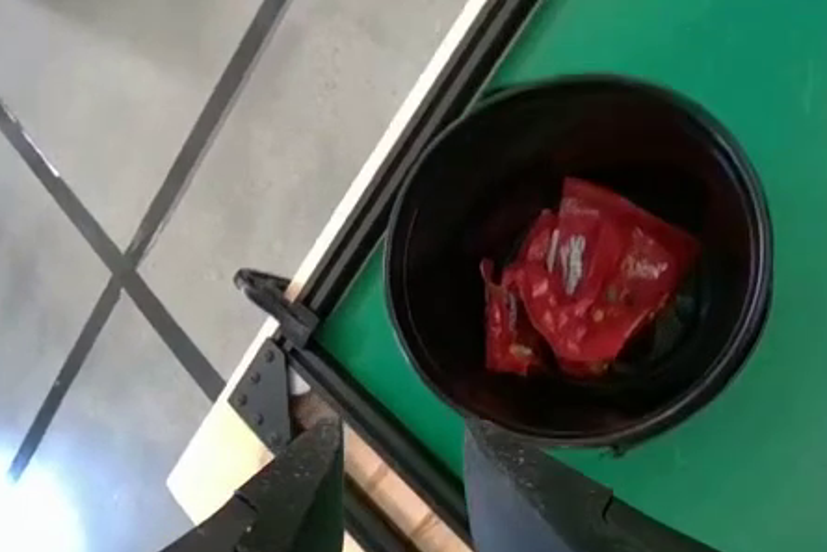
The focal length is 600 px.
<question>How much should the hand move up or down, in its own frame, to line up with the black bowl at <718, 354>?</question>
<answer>Down by 2.2cm.</answer>
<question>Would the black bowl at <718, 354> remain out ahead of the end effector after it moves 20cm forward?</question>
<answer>No.</answer>
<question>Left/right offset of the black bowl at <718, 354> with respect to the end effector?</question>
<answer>Right by 12.0cm.</answer>
